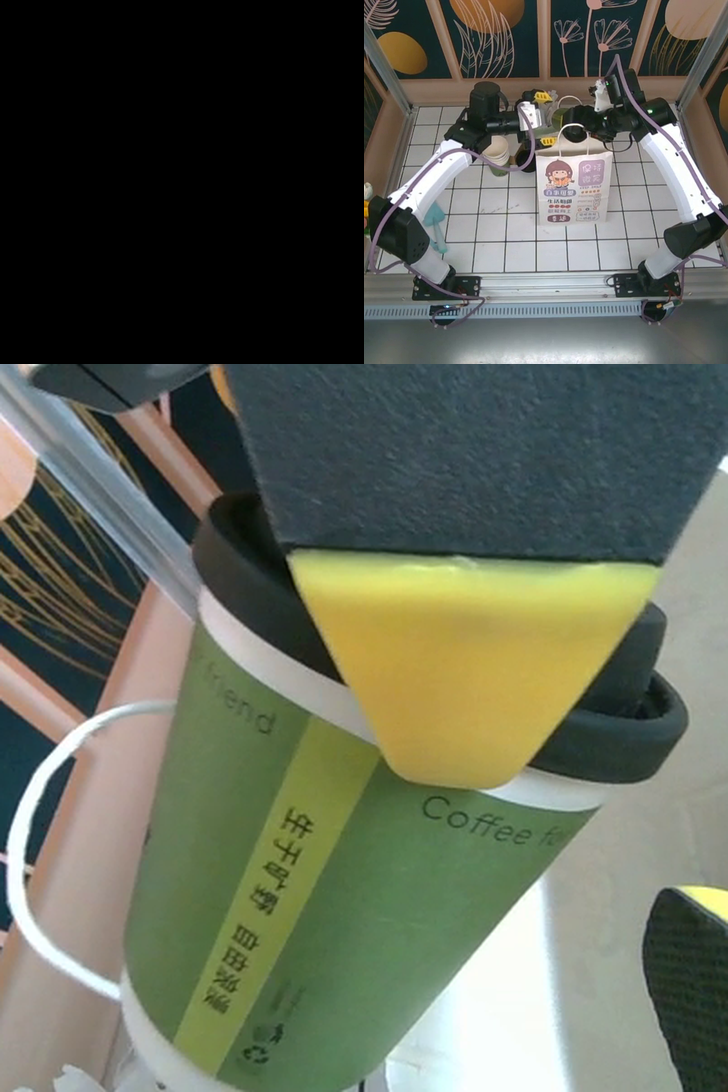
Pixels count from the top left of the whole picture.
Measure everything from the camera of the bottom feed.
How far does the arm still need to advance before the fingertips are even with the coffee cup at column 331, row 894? approximately 0.6in
